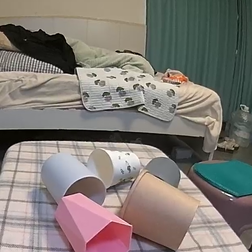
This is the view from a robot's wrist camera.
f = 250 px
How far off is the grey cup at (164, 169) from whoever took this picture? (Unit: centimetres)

I'd say 41.2 cm.

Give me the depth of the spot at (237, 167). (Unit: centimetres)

Looks like 81.1 cm.

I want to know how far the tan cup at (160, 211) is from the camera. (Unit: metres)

Depth: 0.304 m.

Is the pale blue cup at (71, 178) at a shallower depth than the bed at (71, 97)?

Yes.

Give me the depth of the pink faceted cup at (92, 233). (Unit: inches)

9.6 in, roughly.

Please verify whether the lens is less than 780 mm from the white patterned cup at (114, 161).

Yes.

